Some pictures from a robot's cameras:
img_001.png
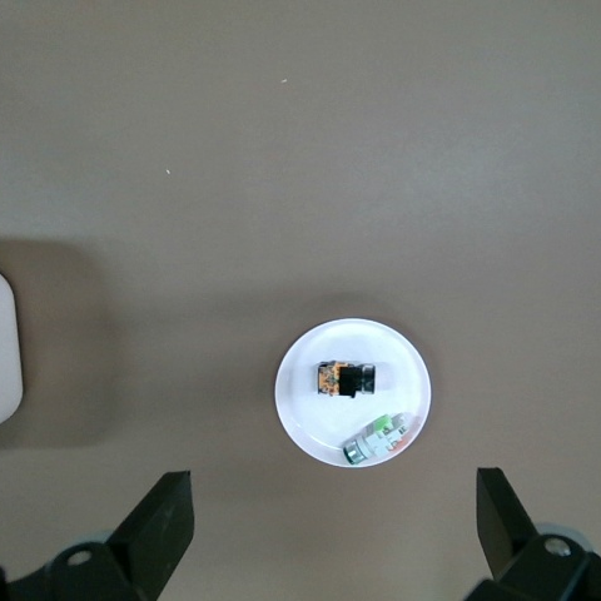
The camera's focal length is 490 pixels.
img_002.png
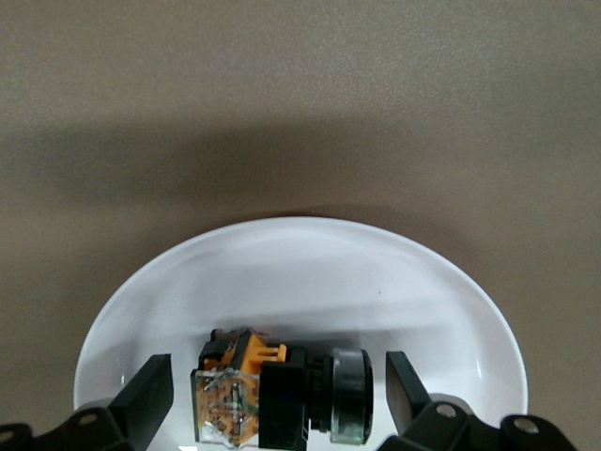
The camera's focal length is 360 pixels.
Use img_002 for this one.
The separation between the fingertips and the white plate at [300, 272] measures 4.6 centimetres.
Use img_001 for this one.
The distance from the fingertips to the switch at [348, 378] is 39.6 centimetres.
